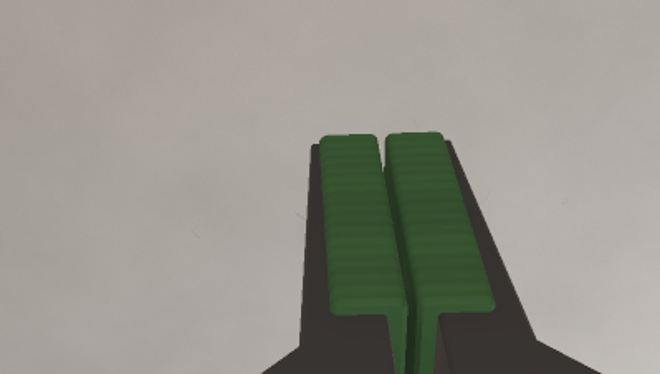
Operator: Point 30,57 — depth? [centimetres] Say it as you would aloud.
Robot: Twenty-eight centimetres
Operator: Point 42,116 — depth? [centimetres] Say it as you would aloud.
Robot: Thirty centimetres
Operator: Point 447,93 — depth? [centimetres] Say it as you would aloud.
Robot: Twenty-nine centimetres
